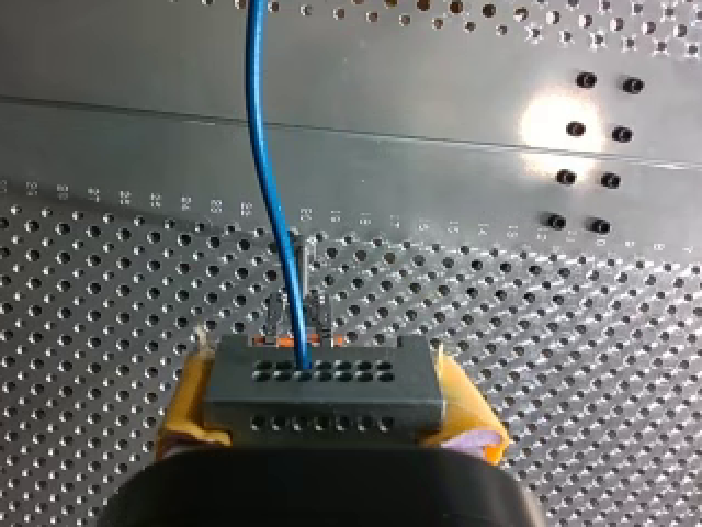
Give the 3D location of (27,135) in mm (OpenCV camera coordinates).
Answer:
(-206, -82, 414)

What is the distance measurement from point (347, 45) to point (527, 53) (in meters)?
0.11

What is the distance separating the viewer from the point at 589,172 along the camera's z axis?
1.460 ft

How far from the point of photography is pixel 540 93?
16.88 inches

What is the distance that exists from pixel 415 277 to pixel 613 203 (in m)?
0.14

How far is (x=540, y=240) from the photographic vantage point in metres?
0.46

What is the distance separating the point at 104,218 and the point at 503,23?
0.28 metres

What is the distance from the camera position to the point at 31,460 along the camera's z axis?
0.48 metres

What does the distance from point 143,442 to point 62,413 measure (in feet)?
0.20

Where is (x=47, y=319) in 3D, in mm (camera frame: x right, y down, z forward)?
(-210, 39, 447)

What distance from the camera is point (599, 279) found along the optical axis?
466 mm

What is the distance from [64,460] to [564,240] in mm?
392

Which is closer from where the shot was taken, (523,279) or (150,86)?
(150,86)

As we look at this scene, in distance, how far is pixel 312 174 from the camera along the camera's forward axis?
1.420 feet

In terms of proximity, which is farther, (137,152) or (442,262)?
(442,262)

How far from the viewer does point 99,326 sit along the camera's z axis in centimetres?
45.1

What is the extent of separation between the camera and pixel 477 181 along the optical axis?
1.449 ft

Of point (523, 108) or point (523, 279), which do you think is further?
point (523, 279)

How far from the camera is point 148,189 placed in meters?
0.43

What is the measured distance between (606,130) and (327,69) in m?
0.18

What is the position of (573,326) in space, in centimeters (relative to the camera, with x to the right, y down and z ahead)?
(15.6, 4.4, 47.5)
